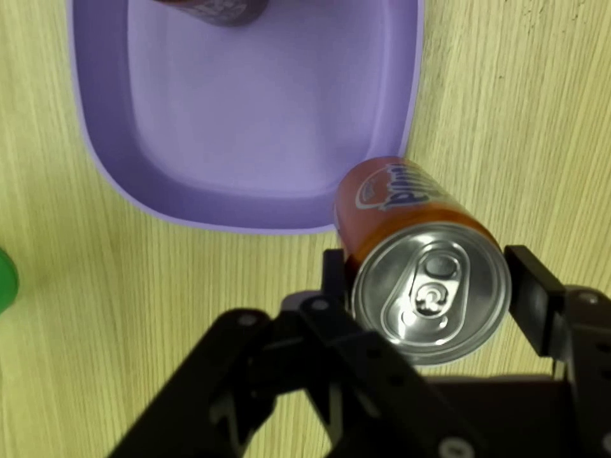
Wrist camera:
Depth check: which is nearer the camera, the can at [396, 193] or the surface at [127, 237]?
the can at [396, 193]

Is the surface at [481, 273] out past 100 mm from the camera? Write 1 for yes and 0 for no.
1

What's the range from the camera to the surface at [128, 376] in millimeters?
360 mm

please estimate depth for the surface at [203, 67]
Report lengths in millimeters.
280 mm

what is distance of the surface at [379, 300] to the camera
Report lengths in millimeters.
154 mm

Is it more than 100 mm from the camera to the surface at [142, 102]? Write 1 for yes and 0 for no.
1

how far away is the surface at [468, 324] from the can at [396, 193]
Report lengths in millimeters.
55 mm

